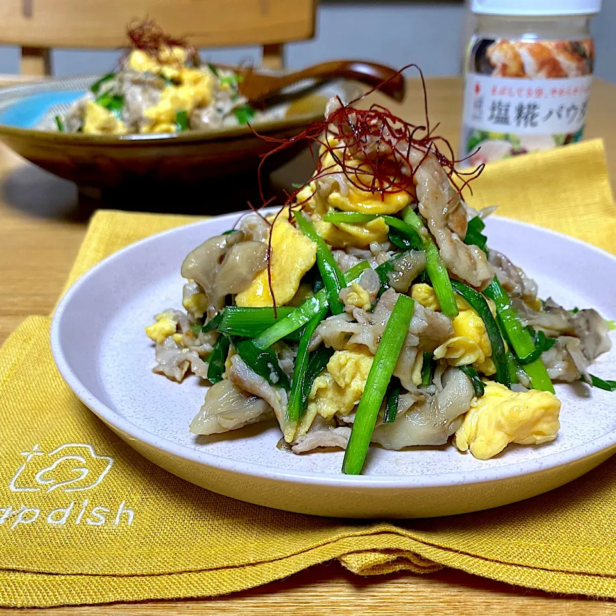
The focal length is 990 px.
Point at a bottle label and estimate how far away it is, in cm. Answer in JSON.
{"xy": [523, 97], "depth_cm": 45.9}
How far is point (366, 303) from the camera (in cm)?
31.3
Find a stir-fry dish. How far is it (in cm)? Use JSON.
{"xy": [160, 92], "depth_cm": 52.5}
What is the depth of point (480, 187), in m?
0.471
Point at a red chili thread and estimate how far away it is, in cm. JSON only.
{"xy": [376, 162], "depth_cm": 33.0}
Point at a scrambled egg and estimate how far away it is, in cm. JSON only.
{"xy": [508, 420], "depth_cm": 29.3}
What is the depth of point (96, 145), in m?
0.437
